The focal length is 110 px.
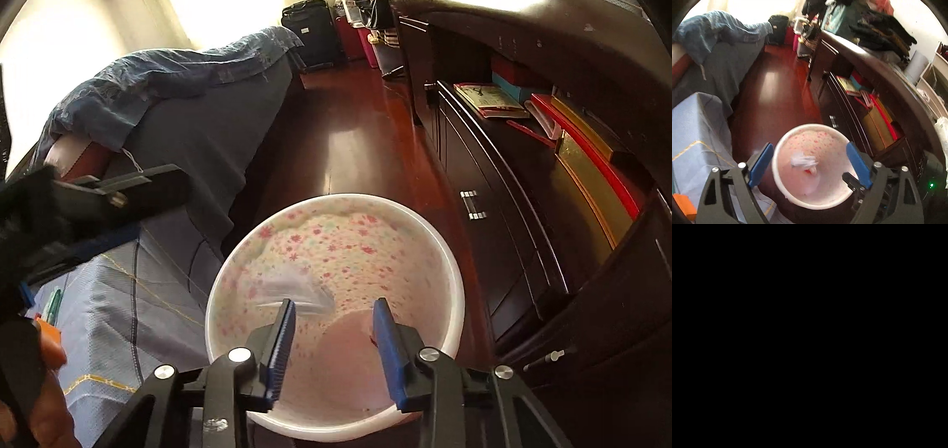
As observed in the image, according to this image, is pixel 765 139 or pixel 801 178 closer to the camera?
pixel 801 178

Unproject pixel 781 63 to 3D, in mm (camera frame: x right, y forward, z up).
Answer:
(-426, 1373, 742)

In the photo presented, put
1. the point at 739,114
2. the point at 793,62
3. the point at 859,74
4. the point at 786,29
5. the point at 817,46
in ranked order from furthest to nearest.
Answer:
the point at 786,29 > the point at 793,62 > the point at 817,46 > the point at 739,114 > the point at 859,74

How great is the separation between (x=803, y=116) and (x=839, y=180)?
2.065 ft

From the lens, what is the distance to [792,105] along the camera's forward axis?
2.975ft

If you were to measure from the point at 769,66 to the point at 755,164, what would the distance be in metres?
1.46

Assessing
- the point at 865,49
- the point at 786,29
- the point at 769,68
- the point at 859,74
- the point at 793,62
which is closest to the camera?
the point at 865,49

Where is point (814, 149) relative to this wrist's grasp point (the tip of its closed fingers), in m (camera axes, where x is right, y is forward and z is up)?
(0.016, 0.254, -0.098)

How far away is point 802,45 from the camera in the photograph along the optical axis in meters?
1.46

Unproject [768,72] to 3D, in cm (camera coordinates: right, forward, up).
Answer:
(-51.6, 115.1, 51.4)

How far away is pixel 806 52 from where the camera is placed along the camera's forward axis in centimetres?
155.4

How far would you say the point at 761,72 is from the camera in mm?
1109

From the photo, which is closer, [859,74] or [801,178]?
[801,178]

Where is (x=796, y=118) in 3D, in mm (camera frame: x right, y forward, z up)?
(-109, 834, -29)

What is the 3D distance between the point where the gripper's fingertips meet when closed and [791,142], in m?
0.17

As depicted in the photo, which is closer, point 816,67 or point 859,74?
point 859,74

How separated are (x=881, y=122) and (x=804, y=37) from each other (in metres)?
1.37

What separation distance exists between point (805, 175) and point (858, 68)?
0.53 metres

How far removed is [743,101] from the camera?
30.54 inches

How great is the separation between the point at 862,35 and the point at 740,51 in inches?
30.57

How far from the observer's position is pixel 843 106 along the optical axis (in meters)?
0.57

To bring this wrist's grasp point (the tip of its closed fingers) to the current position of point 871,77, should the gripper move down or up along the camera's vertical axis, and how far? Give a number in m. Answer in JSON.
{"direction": "up", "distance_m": 0.186}

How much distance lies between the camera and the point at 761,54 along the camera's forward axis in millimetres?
1439

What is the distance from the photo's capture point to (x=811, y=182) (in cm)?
36.2

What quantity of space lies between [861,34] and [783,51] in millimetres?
1802

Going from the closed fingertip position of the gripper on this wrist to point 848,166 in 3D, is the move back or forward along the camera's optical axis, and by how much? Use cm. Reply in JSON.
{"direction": "forward", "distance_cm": 13.9}

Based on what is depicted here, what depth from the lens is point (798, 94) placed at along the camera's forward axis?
3.349ft
